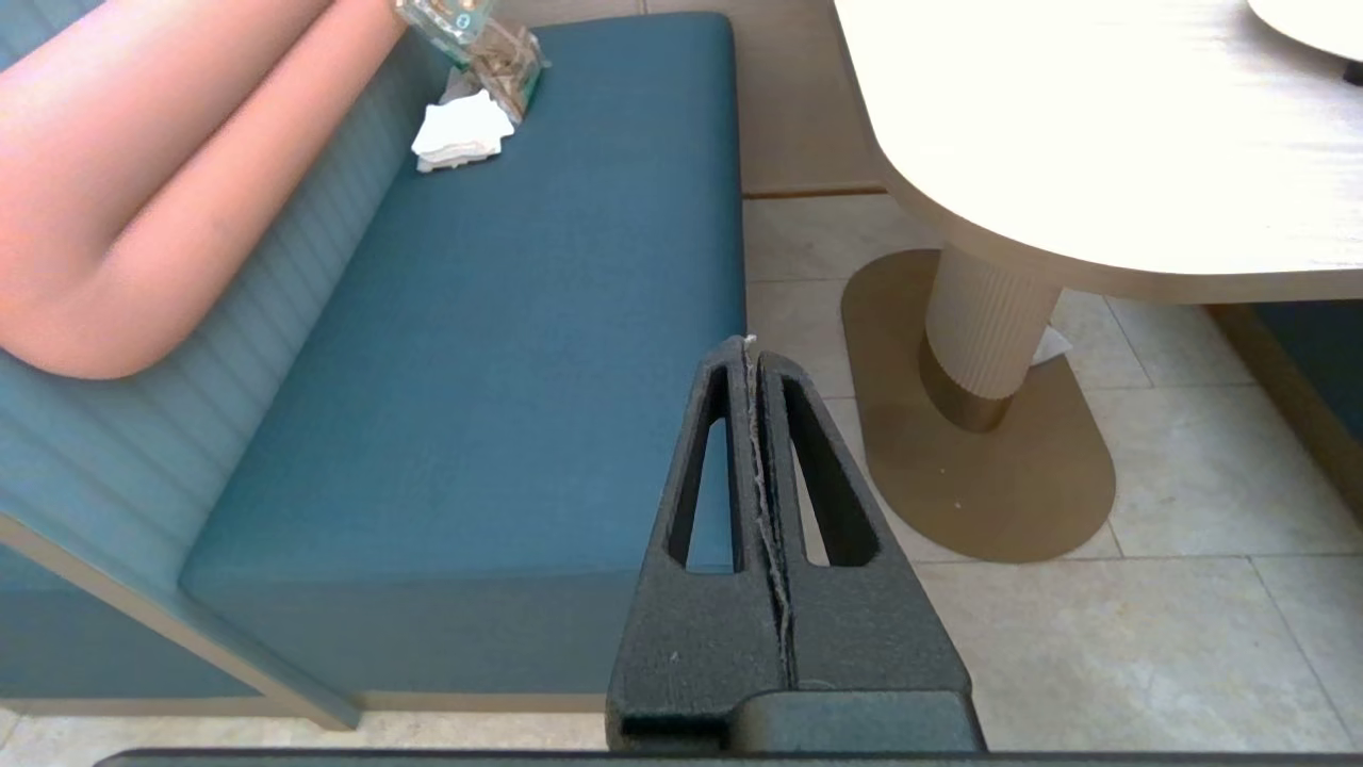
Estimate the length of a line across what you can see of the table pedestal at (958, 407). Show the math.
Real size ≈ 39.5 cm
Edge pixels: (863, 424), (1079, 387)
Size in the image = √((1079 − 863)² + (424 − 387)²) = 219 px
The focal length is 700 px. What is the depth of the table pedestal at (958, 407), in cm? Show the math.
Depth = focal length × real size ÷ size in the image = 700 × 39.5 ÷ 219 = 126.3 cm
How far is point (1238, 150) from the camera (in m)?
0.409
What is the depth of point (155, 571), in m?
0.601
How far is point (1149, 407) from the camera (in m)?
1.201
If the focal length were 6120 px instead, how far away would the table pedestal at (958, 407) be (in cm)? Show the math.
Depth = focal length × real size ÷ size in the image = 6120 × 39.5 ÷ 219 = 1103.8 cm
